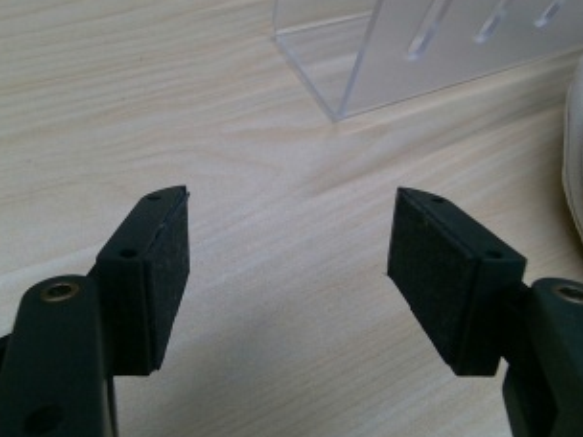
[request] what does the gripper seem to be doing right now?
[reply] it's open with nothing between its fingers, so the exact task isn't clear.
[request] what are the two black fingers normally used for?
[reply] gripping and picking things up
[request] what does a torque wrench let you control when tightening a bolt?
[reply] how much turning force is applied
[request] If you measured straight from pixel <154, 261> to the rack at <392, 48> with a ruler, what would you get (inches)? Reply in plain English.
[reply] I get 5.3 inches.
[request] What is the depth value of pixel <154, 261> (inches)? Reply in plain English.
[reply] Close to 2.7 inches.
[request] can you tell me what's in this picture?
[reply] an open black two-finger gripper is over a light wood-grain surface, with a clear slotted plastic piece at the top and part of a pale object at the right edge.
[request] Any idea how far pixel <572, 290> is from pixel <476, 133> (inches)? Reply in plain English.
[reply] ~5.6 inches
